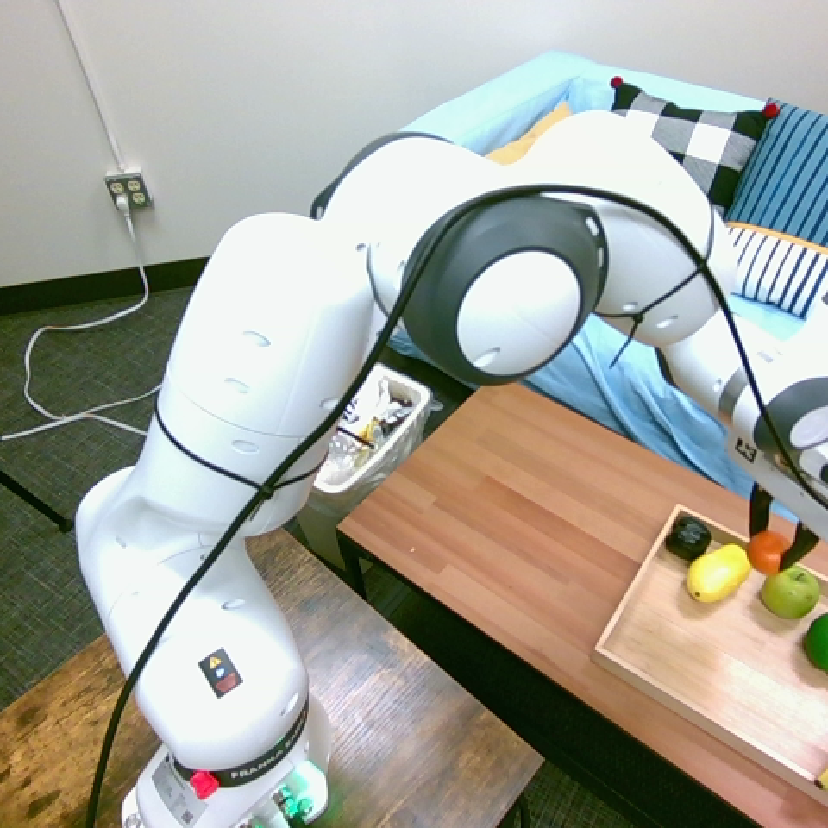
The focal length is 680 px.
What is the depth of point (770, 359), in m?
0.62
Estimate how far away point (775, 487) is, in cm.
78.1
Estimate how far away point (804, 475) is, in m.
0.72
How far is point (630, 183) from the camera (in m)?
0.41
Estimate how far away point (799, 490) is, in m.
0.75
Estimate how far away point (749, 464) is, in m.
0.81
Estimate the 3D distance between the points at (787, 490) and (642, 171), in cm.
49.8
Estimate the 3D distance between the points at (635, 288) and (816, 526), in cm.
44.4
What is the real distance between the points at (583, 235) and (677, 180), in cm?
9.9
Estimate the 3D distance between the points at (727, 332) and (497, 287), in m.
0.41
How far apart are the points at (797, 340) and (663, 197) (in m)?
0.28
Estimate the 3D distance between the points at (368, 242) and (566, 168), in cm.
12.7
